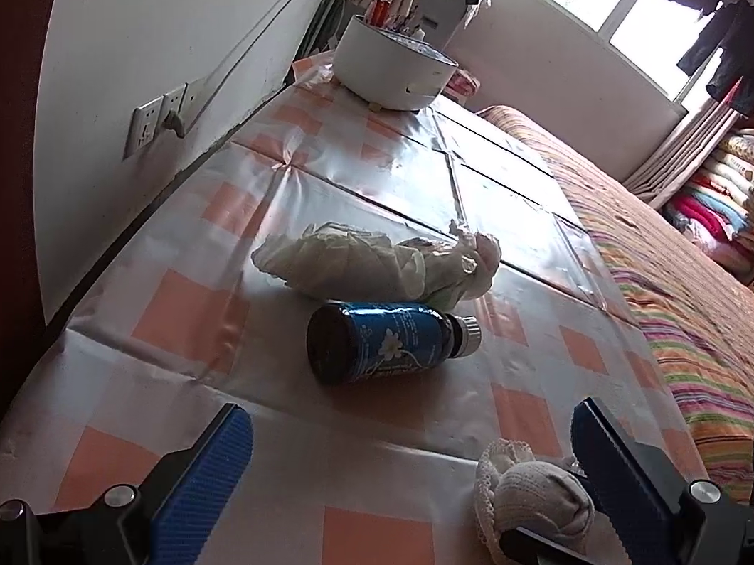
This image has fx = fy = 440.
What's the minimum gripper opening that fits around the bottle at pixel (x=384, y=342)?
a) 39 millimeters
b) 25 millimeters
a

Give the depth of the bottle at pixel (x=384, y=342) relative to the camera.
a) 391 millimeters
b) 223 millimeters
b

